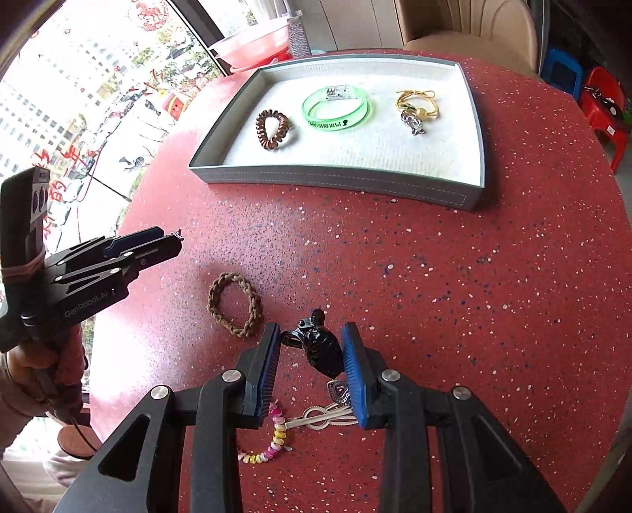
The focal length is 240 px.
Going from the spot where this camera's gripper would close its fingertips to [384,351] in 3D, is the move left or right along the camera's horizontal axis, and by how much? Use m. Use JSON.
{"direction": "right", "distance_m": 0.051}

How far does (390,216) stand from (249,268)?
128 millimetres

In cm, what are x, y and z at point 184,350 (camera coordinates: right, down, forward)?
(-12.5, 8.1, 21.0)

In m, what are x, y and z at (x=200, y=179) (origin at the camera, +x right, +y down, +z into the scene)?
(-0.139, -0.116, 0.275)

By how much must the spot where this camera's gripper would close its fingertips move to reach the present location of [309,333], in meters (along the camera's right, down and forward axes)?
(-0.001, -0.008, -0.022)

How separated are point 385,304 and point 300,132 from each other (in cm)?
19.9

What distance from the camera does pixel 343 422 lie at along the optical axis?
0.493 ft

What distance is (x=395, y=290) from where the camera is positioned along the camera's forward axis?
0.550 feet

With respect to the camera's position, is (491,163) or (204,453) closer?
(204,453)

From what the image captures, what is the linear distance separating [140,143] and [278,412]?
10.932ft

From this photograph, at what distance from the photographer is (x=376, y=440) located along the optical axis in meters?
0.139

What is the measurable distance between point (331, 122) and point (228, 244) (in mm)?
161

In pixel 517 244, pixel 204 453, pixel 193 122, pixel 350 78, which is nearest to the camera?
pixel 204 453

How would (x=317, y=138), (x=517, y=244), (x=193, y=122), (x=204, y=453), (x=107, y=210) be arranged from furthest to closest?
(x=107, y=210) → (x=193, y=122) → (x=317, y=138) → (x=517, y=244) → (x=204, y=453)

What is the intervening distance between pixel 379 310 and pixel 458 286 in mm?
62

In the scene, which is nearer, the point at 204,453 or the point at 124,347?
the point at 204,453

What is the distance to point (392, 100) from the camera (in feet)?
0.706

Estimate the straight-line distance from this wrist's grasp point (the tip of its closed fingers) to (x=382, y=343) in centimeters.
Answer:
6.1

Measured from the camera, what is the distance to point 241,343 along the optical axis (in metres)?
0.193

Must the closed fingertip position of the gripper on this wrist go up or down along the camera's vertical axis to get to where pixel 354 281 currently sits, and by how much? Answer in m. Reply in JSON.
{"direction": "up", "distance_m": 0.027}

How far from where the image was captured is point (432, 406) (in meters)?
0.062

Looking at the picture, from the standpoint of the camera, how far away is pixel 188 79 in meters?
2.343

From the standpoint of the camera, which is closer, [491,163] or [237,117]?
[491,163]

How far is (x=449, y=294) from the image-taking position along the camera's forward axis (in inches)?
6.05

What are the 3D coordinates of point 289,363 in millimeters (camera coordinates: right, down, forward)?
(-15, 72, 176)

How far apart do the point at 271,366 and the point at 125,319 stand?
0.950ft

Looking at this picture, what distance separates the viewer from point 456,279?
0.508 ft
